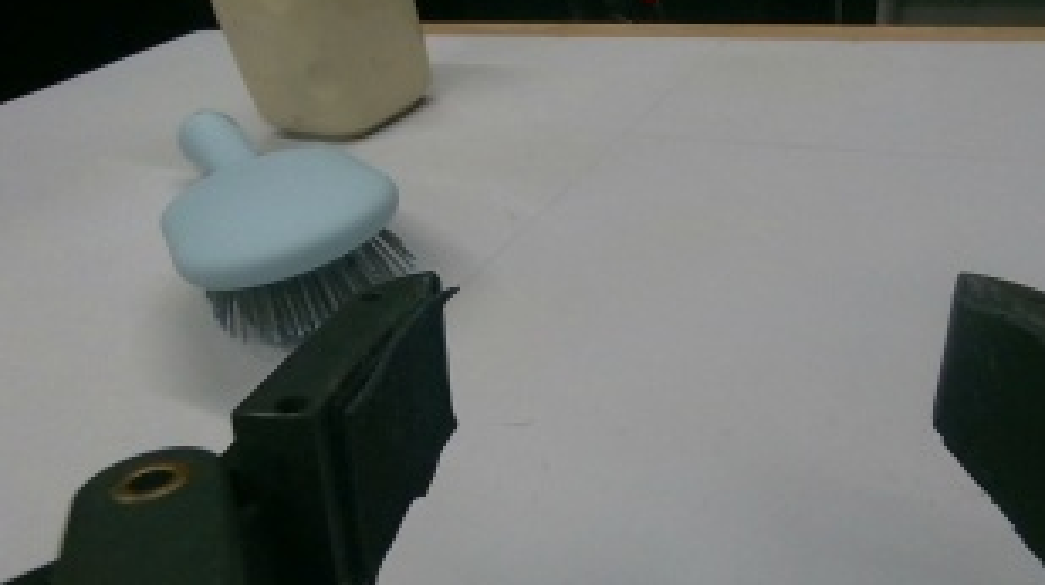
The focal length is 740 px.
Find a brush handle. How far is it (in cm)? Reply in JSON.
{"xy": [214, 143], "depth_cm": 33.0}
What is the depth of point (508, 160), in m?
0.345
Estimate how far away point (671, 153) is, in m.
0.328
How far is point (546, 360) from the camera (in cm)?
22.1
